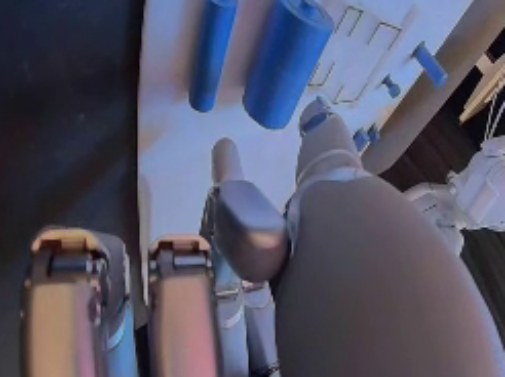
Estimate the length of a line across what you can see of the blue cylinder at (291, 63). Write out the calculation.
True size ~ 3.0 cm
Opposite edges: (258, 48), (312, 73)
Size in the image = sqrt((312 - 258)**2 + (73 - 48)**2) = 60 px
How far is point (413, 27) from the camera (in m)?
0.23
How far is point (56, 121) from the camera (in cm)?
9.5
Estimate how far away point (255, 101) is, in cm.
15.0
